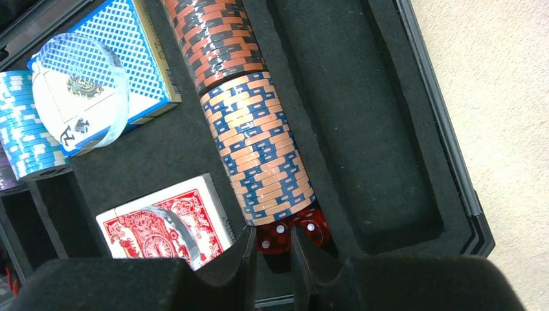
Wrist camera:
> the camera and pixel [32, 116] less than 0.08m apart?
nope
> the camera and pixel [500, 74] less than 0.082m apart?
nope
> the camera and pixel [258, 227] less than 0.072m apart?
nope
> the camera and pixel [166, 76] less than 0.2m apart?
yep
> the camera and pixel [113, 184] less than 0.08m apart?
nope
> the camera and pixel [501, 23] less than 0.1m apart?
nope
